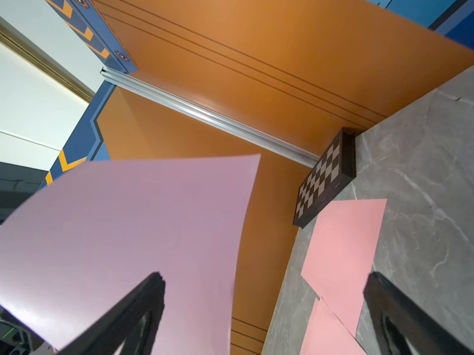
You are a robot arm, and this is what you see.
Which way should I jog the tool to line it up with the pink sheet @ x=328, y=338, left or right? right
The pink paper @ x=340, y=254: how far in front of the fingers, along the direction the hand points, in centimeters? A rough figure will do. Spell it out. twenty-five centimetres
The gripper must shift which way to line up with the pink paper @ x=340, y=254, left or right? right
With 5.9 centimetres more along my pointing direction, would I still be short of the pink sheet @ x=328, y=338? yep
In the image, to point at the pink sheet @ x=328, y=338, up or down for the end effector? down
